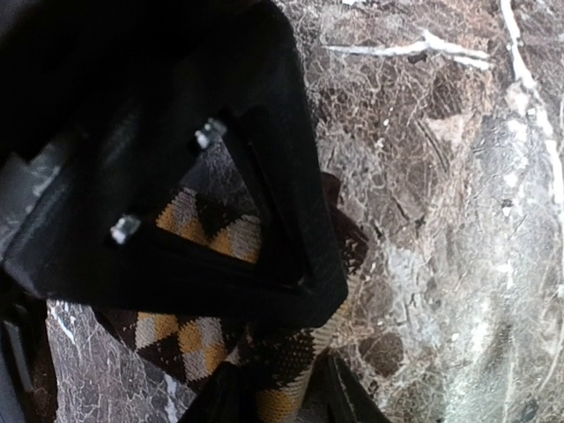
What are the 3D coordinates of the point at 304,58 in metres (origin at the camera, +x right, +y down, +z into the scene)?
(0.013, -0.068, 0.122)

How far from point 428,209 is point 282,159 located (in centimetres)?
6.4

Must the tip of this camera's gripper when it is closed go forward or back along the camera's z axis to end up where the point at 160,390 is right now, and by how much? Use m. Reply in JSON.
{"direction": "forward", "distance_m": 0.038}

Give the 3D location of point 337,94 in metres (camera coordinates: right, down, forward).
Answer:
(0.025, -0.047, 0.114)

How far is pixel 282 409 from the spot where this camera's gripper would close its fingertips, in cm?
1.4

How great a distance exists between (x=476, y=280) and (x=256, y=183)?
0.08 m

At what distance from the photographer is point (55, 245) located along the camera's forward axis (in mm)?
38

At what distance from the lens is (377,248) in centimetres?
10.1

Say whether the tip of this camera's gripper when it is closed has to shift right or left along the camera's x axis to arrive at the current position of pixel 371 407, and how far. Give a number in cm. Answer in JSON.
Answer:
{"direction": "right", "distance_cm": 2.1}

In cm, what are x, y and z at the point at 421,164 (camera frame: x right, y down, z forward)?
(5.2, -1.7, 9.9)

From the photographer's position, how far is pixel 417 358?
0.295 feet

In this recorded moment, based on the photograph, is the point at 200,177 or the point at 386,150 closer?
the point at 386,150

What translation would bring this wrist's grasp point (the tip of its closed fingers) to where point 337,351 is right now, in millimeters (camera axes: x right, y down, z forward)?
(21, -1, 11)

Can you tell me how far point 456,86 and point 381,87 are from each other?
31 mm

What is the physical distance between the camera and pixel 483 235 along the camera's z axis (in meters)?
0.09

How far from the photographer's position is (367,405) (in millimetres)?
59

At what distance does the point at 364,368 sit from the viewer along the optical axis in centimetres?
9.6

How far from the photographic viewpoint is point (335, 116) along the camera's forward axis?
113 millimetres

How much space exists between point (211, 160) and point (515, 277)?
13.2 cm

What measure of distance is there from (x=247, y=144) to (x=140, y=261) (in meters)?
0.03

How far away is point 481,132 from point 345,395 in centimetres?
9.9

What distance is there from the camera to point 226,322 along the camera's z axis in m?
0.11

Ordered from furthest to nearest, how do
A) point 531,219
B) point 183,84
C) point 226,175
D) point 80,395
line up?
point 80,395 → point 226,175 → point 531,219 → point 183,84

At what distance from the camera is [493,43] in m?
0.09

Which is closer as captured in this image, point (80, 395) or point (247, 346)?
point (247, 346)

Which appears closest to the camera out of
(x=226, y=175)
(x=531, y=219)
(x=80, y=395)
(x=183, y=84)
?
(x=183, y=84)

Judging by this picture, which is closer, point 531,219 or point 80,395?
point 531,219
